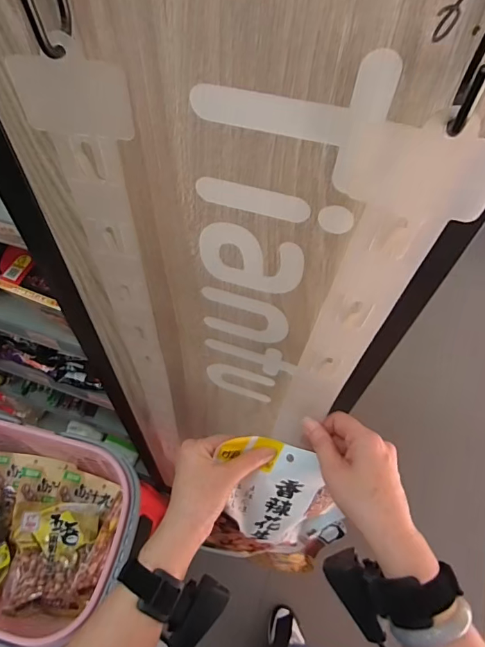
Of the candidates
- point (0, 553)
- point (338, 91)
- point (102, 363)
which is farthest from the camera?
point (0, 553)

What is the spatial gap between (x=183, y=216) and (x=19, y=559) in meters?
0.679

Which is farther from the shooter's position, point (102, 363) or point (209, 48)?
point (102, 363)

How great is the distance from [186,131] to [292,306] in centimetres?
15.7

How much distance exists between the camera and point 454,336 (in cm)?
167.6

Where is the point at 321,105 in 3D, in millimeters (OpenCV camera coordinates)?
(37, -104, 231)

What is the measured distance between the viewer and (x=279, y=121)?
0.799ft

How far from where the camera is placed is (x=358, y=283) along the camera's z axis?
0.926 ft

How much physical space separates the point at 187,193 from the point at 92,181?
62 mm

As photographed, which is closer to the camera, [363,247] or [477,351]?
[363,247]

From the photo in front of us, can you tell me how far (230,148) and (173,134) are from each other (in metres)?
0.036

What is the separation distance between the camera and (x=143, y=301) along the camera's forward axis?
394 millimetres

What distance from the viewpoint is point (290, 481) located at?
430mm

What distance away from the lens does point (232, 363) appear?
0.475m

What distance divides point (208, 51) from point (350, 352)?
0.212m

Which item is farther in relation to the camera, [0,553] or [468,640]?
[0,553]

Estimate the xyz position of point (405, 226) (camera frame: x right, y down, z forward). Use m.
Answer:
(0.083, -0.048, 0.242)

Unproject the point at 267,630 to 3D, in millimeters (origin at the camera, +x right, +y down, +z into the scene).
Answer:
(71, 869, 1168)

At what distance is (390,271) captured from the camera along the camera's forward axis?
0.267m

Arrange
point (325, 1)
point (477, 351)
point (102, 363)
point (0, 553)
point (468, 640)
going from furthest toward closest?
point (477, 351), point (0, 553), point (102, 363), point (468, 640), point (325, 1)

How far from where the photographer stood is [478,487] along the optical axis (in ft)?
4.871

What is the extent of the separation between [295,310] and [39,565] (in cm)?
64.9

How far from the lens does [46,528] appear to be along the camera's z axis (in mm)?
709
